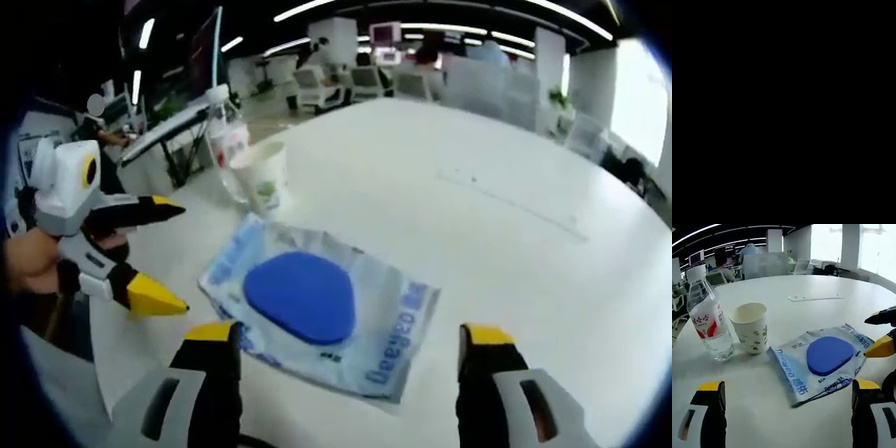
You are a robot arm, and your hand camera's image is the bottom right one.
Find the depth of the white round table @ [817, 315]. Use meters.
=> It's 0.327 m away.
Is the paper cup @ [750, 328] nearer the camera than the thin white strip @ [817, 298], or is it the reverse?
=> The paper cup is nearer the lens.
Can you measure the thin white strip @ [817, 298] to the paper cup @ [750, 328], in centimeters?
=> About 36.1 cm, straight-line.
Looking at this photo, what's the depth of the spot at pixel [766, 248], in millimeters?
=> The depth is 4016 mm.
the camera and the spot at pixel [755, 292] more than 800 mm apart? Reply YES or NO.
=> NO
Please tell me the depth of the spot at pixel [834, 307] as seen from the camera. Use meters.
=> 0.380 m from the camera.
